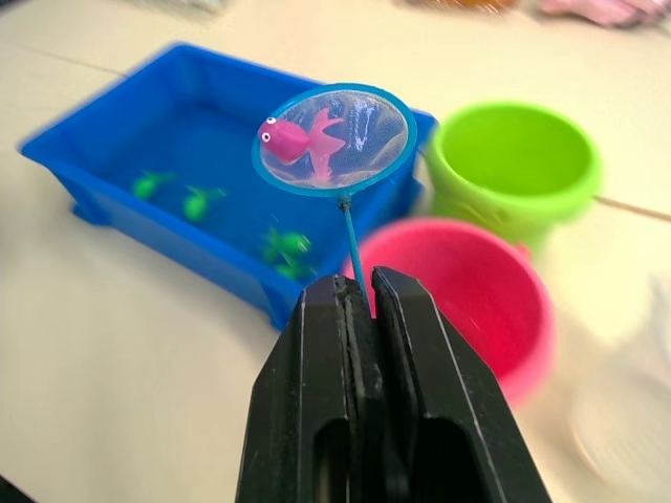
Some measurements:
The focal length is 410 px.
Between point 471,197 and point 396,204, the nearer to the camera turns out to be point 471,197.
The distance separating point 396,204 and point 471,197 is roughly 58 mm.
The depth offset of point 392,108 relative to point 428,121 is -121 mm.
